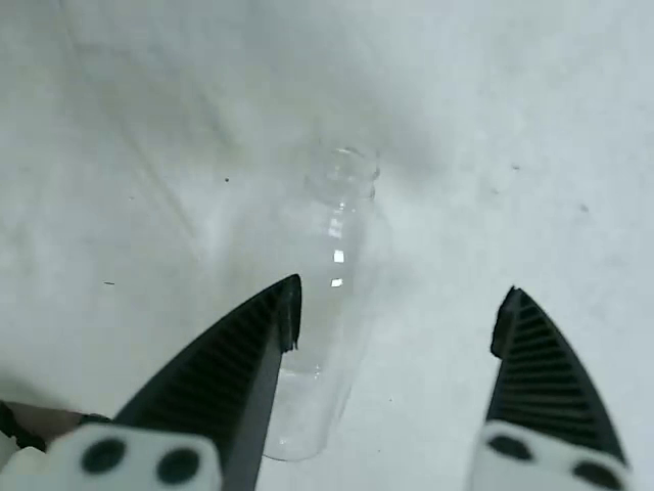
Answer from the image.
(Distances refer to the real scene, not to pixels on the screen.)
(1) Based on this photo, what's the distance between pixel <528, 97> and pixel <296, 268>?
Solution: around 9.8 centimeters
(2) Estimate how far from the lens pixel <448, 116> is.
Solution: around 14.3 centimeters
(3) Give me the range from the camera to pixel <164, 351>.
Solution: around 20.4 centimeters
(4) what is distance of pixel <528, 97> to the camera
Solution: around 13.9 centimeters
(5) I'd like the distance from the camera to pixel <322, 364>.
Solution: around 19.4 centimeters
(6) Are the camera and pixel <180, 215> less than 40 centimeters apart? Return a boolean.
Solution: true
